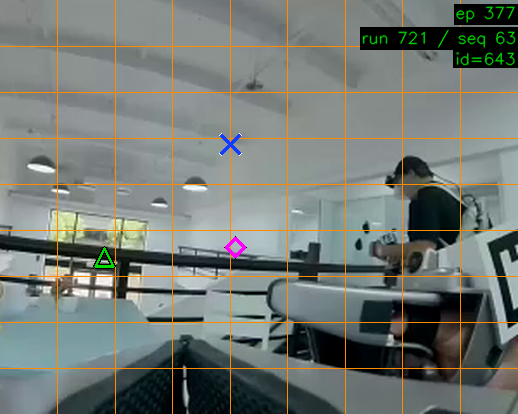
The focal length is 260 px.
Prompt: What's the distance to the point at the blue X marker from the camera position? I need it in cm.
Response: about 588 cm

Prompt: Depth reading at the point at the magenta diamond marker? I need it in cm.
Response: about 577 cm

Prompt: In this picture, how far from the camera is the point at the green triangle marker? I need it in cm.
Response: about 121 cm

